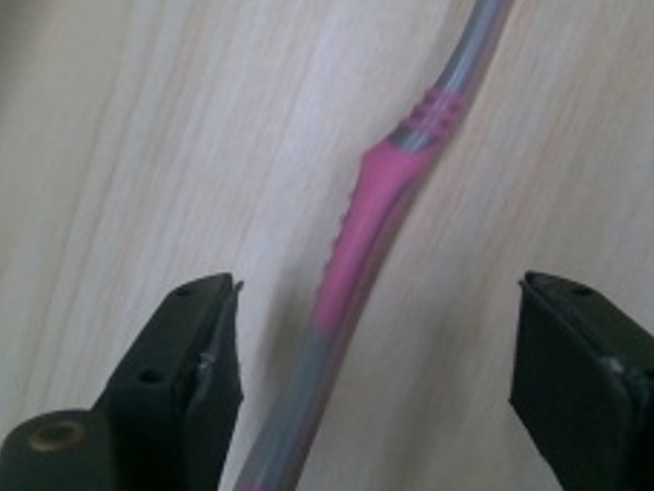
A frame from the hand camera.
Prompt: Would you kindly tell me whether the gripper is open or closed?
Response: Open

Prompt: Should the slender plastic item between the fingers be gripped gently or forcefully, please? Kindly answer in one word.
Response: Gently

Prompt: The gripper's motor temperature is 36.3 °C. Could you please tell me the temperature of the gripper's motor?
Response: The gripper's motor temperature is 36.3 °C.

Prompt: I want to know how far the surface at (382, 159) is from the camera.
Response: 12.6 centimetres

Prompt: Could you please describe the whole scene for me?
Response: A slender grey and pink plastic object, which looks like a toothbrush handle, lies diagonally on a pale surface with a wood-like grain. Two black gripper fingers reach in from the lower left and lower right, one on either side of it. The image is slightly blurry.

